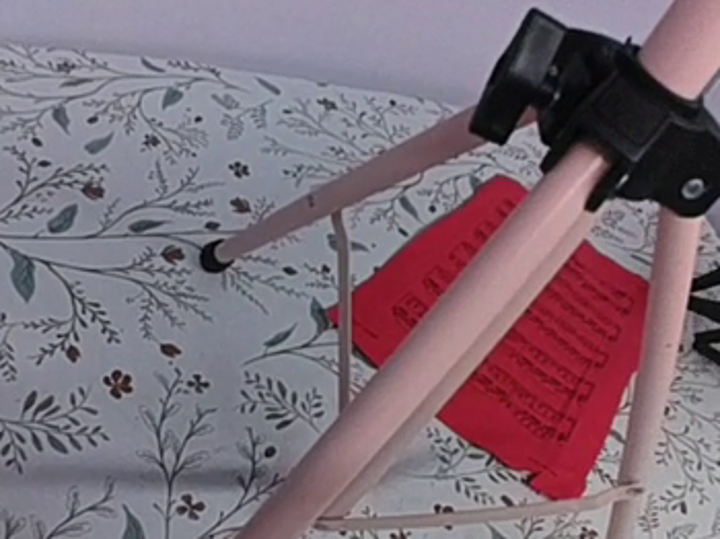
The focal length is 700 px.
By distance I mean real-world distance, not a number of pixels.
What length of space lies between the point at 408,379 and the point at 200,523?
216mm

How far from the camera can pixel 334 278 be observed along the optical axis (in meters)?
0.485

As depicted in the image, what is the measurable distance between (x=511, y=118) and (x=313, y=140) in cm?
43.1

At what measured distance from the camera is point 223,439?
36.8cm

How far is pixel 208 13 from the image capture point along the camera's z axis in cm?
57.3

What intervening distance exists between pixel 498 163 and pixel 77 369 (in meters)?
0.462

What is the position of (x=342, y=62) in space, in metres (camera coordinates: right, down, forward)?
(-0.019, -0.201, 0.663)

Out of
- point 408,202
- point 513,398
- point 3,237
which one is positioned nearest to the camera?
point 3,237

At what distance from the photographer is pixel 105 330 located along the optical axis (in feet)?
1.262

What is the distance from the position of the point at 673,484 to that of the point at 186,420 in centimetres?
35.1

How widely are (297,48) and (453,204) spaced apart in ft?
0.683

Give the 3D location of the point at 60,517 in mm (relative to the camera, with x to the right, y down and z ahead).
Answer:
(-146, 118, 303)

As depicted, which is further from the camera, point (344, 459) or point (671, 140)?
point (344, 459)

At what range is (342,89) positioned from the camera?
66.0 cm

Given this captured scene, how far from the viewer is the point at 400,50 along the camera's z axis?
67.4 cm

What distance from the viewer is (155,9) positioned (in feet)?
1.806

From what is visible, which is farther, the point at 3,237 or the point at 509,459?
the point at 509,459

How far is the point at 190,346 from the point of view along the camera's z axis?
1.314ft

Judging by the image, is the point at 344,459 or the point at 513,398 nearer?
the point at 344,459

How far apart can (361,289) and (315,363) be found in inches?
3.13

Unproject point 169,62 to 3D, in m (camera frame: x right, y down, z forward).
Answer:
(-0.169, -0.179, 0.583)

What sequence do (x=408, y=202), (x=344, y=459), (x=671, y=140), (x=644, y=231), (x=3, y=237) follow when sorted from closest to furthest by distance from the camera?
(x=671, y=140) → (x=344, y=459) → (x=3, y=237) → (x=408, y=202) → (x=644, y=231)

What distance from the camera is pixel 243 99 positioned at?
58.6cm
